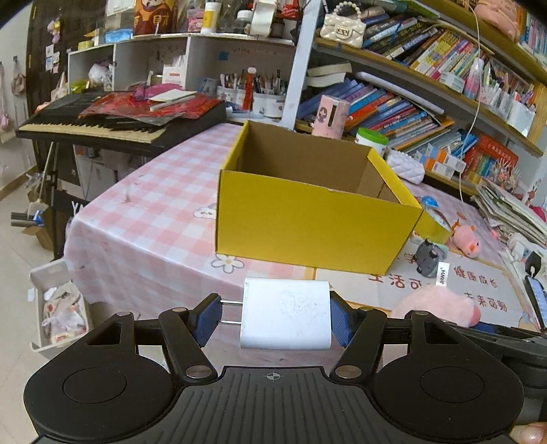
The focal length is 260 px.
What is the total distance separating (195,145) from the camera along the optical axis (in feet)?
1.907

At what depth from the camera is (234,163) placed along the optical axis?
0.316 m

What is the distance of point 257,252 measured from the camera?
1.047 ft

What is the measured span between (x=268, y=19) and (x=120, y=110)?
49.4cm

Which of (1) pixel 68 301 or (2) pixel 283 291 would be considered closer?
(2) pixel 283 291

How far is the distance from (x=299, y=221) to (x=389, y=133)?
664 millimetres

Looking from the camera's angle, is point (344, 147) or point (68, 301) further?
point (68, 301)

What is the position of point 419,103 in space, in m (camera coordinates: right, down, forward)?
(0.472, -0.429, 0.652)

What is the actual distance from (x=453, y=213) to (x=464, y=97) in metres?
0.372

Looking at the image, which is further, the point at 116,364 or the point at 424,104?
the point at 424,104

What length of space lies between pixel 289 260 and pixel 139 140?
19.69 inches

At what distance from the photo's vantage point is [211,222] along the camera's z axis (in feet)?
1.207

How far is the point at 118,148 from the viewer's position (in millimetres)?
565

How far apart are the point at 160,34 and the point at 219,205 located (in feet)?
2.942

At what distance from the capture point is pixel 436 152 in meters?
0.682

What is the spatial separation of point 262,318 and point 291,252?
0.200 metres

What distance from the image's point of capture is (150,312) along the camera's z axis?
1.268 ft

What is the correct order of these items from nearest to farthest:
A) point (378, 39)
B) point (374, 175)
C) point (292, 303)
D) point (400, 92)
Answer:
1. point (292, 303)
2. point (374, 175)
3. point (378, 39)
4. point (400, 92)

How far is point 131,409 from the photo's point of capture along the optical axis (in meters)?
0.041

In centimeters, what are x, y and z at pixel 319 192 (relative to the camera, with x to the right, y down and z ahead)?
(4.7, -4.5, 26.2)

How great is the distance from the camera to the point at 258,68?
888mm

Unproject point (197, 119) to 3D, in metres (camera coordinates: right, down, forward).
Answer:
(-0.214, -0.320, 0.628)

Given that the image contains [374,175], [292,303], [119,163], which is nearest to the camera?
[292,303]
